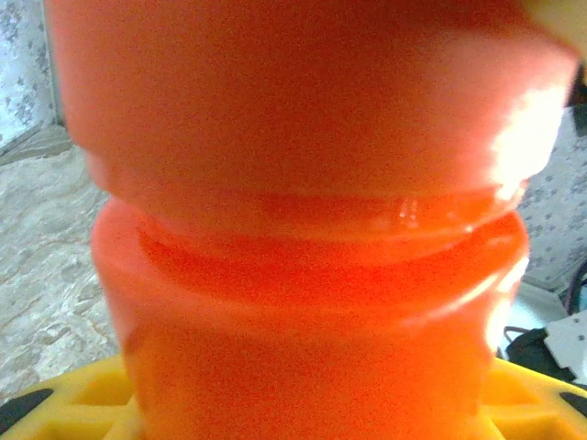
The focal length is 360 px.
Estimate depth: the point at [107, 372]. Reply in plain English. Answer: Its depth is about 0.067 m.
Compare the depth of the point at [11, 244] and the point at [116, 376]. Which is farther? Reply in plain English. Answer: The point at [11, 244] is further.
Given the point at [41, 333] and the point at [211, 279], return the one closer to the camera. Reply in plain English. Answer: The nearer one is the point at [211, 279].
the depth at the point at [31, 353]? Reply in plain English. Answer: It's 0.355 m away.
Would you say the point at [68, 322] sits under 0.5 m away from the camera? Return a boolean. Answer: true
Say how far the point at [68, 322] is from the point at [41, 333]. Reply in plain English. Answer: Looks like 0.025 m.
